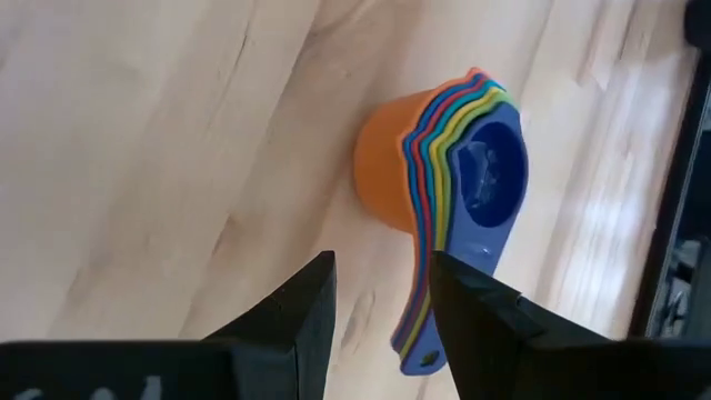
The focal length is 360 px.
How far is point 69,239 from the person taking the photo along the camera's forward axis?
139 millimetres

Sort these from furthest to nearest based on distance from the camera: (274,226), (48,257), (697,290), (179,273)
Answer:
(697,290) > (274,226) > (179,273) > (48,257)

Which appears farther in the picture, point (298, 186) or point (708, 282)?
point (708, 282)

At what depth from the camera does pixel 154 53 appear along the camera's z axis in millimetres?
149

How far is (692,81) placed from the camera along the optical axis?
555 millimetres

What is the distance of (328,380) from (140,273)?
12.4 centimetres

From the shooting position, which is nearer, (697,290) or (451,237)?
(451,237)

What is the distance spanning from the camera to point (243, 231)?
0.178 m

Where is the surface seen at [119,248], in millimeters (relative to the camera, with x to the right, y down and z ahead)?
(-96, 19, 148)

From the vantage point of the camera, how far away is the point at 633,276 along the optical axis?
48.6 centimetres

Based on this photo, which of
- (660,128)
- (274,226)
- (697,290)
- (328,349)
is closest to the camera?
(328,349)

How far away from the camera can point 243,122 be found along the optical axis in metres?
0.173

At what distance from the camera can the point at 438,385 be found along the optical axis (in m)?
0.274

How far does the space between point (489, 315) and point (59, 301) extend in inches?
6.18

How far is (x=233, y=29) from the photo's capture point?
166 mm

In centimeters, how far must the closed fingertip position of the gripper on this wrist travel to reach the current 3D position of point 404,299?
14.6

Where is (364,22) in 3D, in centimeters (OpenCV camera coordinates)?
(0.7, -10.3, 20.6)

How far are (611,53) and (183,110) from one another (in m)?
0.441

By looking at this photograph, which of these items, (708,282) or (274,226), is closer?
(274,226)

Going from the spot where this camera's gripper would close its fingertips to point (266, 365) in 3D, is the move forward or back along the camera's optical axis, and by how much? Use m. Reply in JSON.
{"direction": "back", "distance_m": 0.066}

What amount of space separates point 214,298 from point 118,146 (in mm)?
79

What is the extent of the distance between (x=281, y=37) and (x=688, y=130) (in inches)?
25.52

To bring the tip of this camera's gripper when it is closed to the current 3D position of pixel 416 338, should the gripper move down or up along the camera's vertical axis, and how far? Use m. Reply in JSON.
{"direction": "down", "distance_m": 0.044}

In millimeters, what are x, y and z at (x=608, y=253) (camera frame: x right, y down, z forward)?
(308, 62, 432)

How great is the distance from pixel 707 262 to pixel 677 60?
0.301 metres

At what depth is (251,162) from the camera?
0.580 feet

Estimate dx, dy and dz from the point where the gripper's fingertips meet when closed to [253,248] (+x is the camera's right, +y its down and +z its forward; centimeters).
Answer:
(-6.0, 0.5, 7.2)
